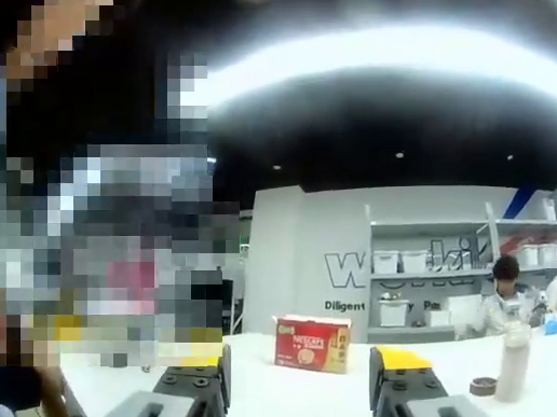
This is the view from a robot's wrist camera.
Operator: Can you tell if point (255,296) is closer to the camera than point (419,353)? (yes/no)
Robot: no
Operator: what depth is point (228,130) at
Report lengths in m. A rough figure will do.
Robot: 2.5m
Operator: Checking: how far is point (345,246) from my camera right now? Report lengths in m. A rough figure will do.
Robot: 3.0m
Operator: Compute the depth of point (463,102) in camera coordinates. Report lengths in m. A rough figure will do.
Robot: 1.6m
Operator: Estimate depth: point (448,324). Report lengths in m. A rough figure will do.
Robot: 1.6m
Operator: What depth does the camera see point (395,178) at? Report lengths in m. A rough figure will do.
Robot: 2.9m
Operator: How far apart are point (228,130) and point (419,353) in real space, point to point? Report lengths in m. A rough figure will do.
Robot: 2.7m
